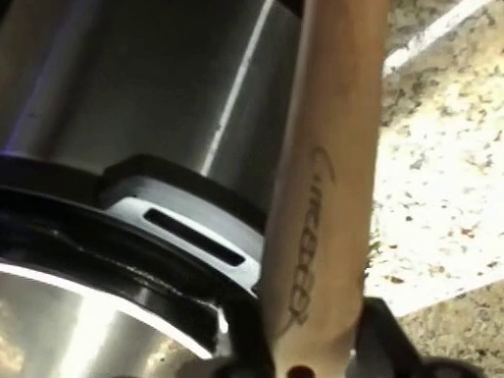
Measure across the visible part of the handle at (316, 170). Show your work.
Real size ≈ 1.9 cm
Opposite edges: (280, 167), (372, 176)
Apparent size = sqrt((372 - 280)^2 + (176 - 167)^2) = 92 px
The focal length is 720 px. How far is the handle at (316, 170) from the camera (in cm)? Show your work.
Depth = focal length * real size / apparent size = 720 * 1.9 / 92 = 14.9 cm
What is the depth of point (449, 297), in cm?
57.9
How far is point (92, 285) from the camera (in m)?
0.27
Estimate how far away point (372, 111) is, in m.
0.15
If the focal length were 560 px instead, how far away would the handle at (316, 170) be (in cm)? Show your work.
Depth = focal length * real size / apparent size = 560 * 1.9 / 92 = 11.6 cm
